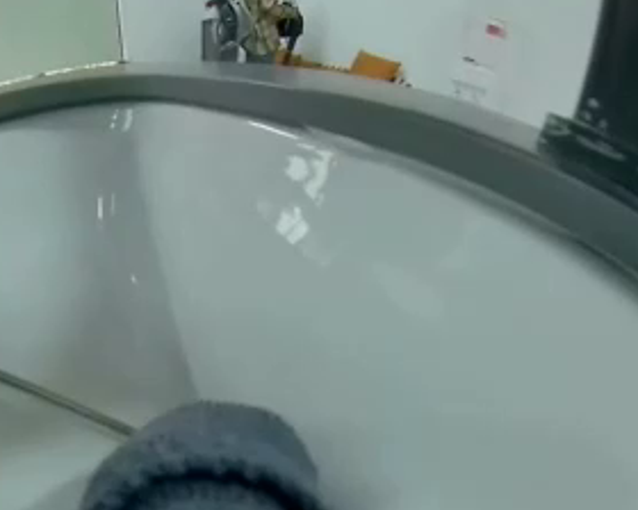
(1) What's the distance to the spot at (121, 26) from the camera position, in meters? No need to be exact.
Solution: 2.91 meters
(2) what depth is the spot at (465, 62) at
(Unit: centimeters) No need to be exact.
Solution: 217 centimeters
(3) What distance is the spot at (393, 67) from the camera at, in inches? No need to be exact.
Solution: 105 inches
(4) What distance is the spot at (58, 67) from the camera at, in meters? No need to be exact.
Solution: 2.65 meters
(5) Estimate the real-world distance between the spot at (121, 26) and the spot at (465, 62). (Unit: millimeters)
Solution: 3076 millimeters
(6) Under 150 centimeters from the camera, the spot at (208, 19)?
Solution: no
